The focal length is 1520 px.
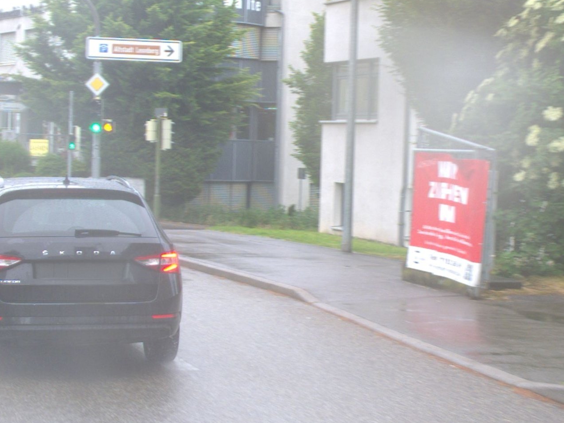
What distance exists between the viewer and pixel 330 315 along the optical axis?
1678 cm

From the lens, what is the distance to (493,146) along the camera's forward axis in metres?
21.6

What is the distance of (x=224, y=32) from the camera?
5609 cm

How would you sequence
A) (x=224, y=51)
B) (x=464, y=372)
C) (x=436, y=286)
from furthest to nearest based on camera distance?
(x=224, y=51) > (x=436, y=286) > (x=464, y=372)

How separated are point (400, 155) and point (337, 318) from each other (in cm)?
1814

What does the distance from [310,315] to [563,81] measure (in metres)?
8.84

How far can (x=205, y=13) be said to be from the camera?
55.1 m

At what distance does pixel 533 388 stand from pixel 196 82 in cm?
4473

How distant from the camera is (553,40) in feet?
74.7

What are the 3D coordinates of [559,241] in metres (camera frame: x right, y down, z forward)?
(3.77, 0.41, 20.71)

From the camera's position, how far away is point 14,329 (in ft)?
34.3

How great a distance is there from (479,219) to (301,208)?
4472 cm

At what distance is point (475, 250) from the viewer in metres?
18.5

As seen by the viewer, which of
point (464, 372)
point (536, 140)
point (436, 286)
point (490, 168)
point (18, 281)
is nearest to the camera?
point (18, 281)

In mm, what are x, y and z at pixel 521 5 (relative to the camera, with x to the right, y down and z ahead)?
(3620, -3085, 23013)

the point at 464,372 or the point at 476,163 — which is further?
the point at 476,163

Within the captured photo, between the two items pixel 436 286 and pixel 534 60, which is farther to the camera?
pixel 534 60

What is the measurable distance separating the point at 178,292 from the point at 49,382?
3.57 feet

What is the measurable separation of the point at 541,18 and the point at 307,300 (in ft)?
19.8

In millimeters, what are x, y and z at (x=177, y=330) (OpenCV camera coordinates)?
(-740, 838, 10810)

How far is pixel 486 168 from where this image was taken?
59.6 ft

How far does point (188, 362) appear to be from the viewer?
10.8 metres

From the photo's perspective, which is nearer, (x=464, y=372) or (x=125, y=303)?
(x=125, y=303)
